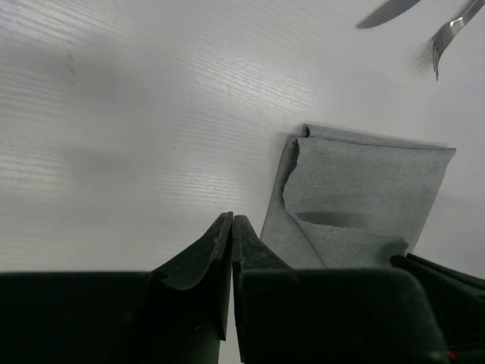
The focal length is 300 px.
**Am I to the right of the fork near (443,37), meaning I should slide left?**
No

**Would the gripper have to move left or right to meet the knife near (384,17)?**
Right

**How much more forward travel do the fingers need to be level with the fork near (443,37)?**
23.0 cm

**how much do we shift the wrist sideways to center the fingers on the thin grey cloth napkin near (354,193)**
Right by 12.8 cm

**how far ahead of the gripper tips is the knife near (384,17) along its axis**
20.6 cm

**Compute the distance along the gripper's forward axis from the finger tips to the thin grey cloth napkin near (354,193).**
11.9 cm

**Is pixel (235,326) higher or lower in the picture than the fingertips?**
Lower

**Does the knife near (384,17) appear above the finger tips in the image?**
Yes

